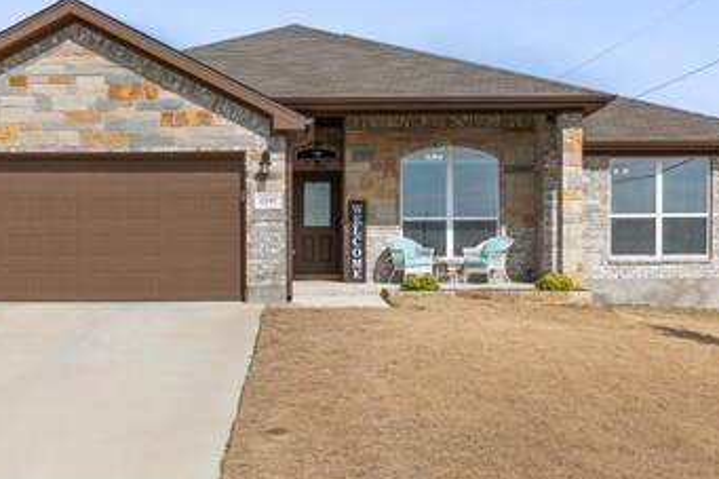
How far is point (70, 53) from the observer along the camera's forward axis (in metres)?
14.4

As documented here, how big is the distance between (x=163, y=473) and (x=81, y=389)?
2.65 m

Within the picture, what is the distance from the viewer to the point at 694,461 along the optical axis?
6.77 m

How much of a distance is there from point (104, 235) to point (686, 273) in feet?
38.9

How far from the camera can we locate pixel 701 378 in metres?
9.78

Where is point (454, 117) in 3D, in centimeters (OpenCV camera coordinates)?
(182, -235, 1796)

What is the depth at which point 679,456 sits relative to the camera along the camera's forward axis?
6849 mm

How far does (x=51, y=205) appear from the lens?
14.3 m

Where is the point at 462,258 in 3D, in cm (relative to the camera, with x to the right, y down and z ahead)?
(203, 39, 1811)

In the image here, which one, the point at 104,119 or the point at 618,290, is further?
the point at 618,290

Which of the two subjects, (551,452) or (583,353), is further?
(583,353)

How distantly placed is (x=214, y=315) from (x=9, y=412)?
5.28m

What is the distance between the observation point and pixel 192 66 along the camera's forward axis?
14216 mm

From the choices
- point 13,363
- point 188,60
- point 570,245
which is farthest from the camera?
point 570,245

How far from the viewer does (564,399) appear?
827 cm

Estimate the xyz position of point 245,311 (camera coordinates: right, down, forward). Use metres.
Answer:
(-1.68, 1.06, 13.28)

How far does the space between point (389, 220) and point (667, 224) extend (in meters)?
5.90

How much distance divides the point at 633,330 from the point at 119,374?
7733mm

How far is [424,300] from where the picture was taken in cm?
1443

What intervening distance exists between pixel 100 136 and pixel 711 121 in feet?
43.1

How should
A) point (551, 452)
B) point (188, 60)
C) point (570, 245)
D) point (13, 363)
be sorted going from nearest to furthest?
point (551, 452), point (13, 363), point (188, 60), point (570, 245)

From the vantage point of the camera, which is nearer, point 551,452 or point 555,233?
point 551,452

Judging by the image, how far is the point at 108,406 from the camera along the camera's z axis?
26.0 feet
